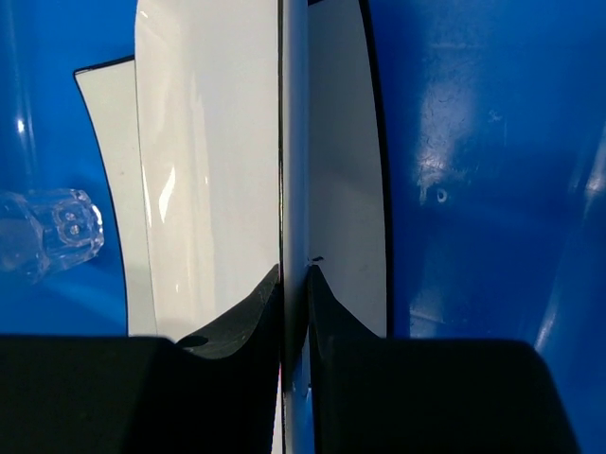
**Question:** Is the large square white plate at pixel [208, 170] in excess of 10 inches from the lens?
**Answer:** no

**Question:** Of the spot at [128, 237] and the spot at [358, 294], which has the smaller depth?
**Answer:** the spot at [358, 294]

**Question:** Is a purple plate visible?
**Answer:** no

**Question:** How far is the spot at [146, 274] from me, looking through this camera in inches?
**Answer:** 10.9 inches

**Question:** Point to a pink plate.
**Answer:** not in frame

